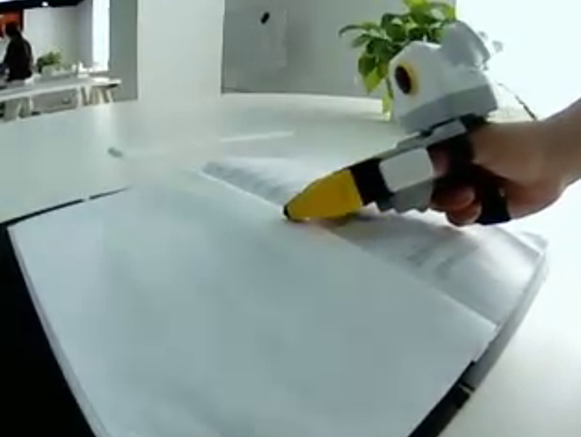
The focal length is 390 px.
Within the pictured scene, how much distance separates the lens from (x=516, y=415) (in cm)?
14.5

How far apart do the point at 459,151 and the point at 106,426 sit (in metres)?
0.252

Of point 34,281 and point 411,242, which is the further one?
point 411,242

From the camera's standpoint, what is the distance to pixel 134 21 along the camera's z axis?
2.397 m

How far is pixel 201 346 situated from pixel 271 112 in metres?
0.775

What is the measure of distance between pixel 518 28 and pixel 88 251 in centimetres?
268.4

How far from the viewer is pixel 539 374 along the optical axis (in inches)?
6.76

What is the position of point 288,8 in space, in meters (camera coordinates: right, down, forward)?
(0.049, -1.897, 3.170)

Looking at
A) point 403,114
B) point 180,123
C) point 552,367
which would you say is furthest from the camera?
point 180,123

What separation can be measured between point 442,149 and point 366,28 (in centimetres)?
79.5

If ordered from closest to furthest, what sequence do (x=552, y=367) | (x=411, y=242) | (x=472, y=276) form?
(x=552, y=367)
(x=472, y=276)
(x=411, y=242)

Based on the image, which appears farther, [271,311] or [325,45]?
[325,45]

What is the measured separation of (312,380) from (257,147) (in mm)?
411

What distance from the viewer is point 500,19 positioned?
203.4 cm

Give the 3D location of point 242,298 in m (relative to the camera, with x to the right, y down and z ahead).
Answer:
(-0.025, 0.041, 0.199)

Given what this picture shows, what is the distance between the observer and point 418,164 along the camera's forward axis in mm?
240

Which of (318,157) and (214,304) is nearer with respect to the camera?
(214,304)

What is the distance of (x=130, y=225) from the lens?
0.875 ft

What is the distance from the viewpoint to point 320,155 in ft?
1.705

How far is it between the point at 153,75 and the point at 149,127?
7.580ft

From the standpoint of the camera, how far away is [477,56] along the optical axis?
9.71 inches

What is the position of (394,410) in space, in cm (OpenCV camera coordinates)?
(4.5, 7.5, 14.1)

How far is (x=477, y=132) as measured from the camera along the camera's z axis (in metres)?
0.249
